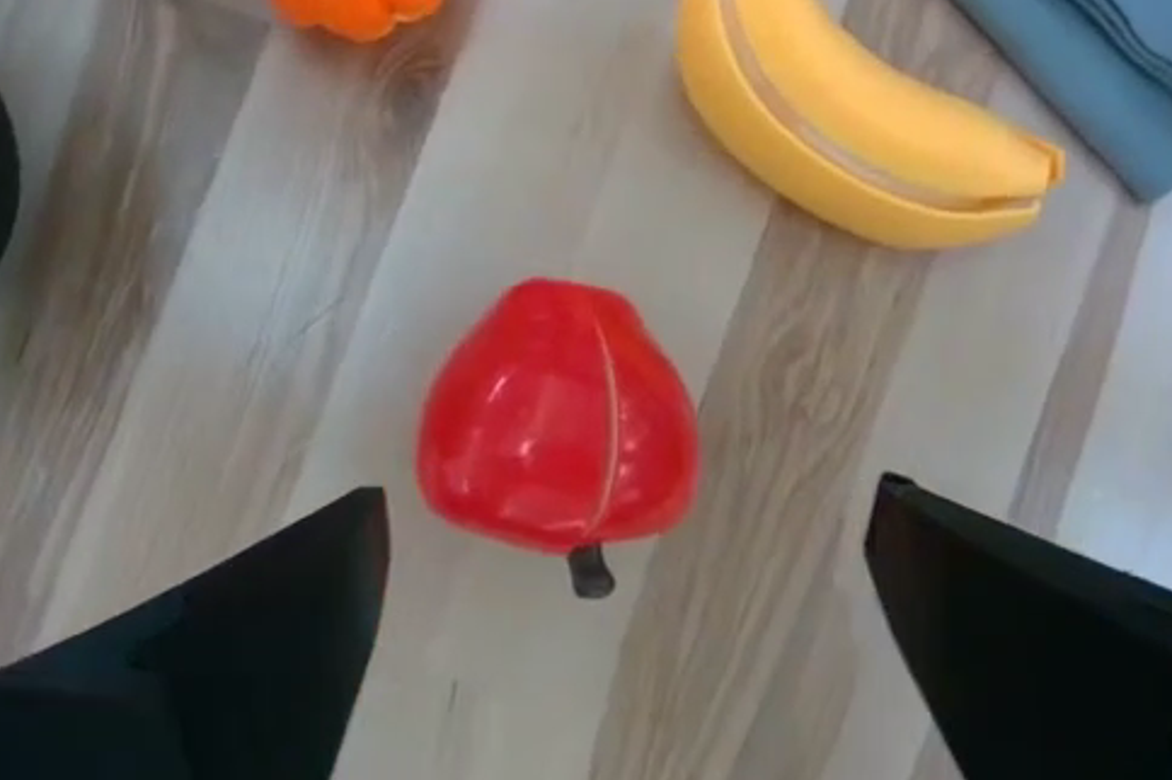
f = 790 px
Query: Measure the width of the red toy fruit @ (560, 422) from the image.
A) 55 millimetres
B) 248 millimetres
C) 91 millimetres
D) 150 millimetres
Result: A) 55 millimetres
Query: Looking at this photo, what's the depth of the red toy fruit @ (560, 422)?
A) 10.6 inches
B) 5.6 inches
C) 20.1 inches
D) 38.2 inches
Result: B) 5.6 inches
